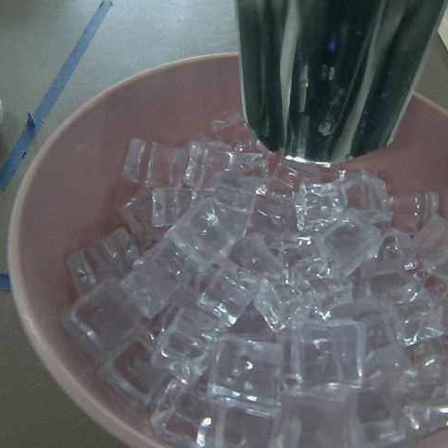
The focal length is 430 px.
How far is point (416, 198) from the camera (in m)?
0.22
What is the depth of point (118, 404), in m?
0.13
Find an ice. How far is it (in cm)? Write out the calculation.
Position in the image: (245, 372)
Opposite edges: (212, 364), (281, 376)
Span in pixels = √((281 - 212)² + (376 - 364)²) = 70 px
True span ≈ 2.5 cm
Depth = focal length × true span / span in pixels = 430 × 2.5 / 70 = 15.4 cm
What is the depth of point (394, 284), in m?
0.19
